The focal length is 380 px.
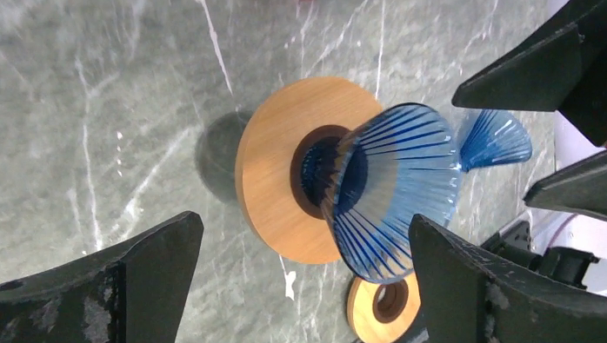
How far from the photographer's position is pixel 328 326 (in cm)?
44.2

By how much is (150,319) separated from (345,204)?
0.155 metres

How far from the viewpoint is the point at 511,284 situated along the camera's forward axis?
0.253 feet

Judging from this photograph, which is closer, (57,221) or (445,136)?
(445,136)

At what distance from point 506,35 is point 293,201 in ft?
1.713

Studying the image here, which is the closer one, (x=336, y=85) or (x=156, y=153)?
(x=336, y=85)

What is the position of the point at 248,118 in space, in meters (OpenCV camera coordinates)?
(-0.051, -0.050, 0.356)

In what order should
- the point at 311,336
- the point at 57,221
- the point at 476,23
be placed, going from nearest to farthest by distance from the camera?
the point at 57,221 → the point at 311,336 → the point at 476,23

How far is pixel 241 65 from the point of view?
34.9 centimetres

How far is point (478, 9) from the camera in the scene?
0.524m

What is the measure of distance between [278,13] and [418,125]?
0.223 meters

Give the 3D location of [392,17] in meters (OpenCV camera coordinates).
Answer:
(0.106, -0.182, 0.440)

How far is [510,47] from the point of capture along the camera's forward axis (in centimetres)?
57.8

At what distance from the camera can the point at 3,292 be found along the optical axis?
7.2 cm

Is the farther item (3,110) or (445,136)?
(3,110)

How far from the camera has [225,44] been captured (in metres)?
0.339

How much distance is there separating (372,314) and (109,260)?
1.319 ft

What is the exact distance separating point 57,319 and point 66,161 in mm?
256

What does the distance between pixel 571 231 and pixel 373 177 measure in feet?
2.579

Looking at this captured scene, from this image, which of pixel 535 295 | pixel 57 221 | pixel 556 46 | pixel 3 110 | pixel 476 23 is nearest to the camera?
pixel 535 295

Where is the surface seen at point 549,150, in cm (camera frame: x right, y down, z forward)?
(46.5, -4.0, 68.7)

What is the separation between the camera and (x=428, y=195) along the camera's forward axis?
220mm

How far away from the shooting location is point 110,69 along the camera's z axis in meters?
0.294
